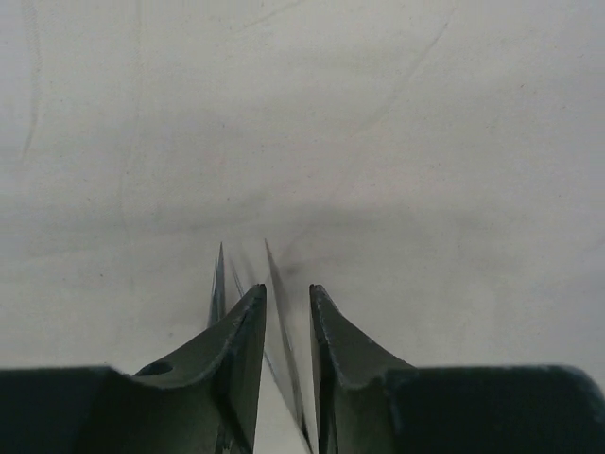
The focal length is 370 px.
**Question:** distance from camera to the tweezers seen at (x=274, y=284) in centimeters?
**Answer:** 17.1

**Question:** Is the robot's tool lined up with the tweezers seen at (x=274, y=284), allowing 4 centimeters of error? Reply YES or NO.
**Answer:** YES

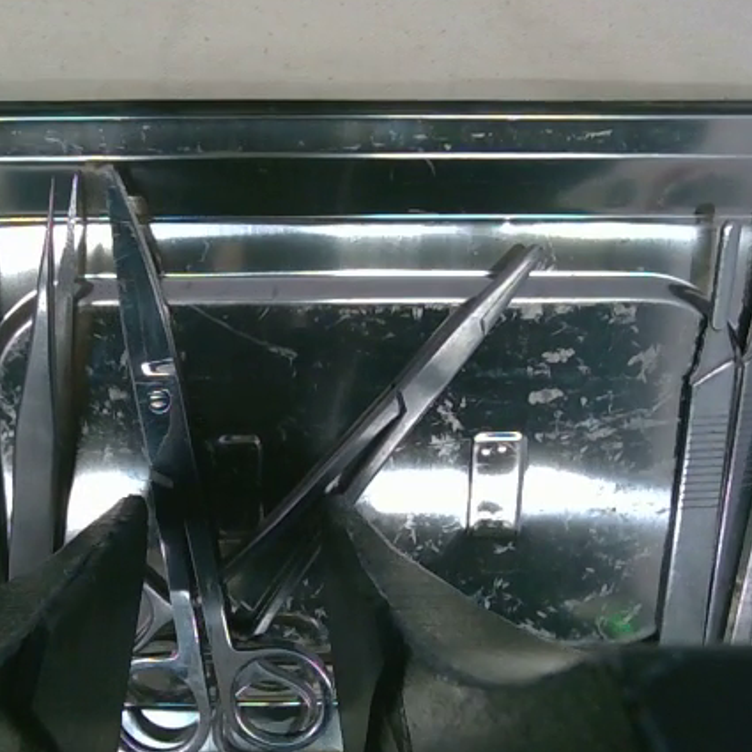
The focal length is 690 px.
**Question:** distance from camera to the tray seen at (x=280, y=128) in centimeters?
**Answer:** 13.7

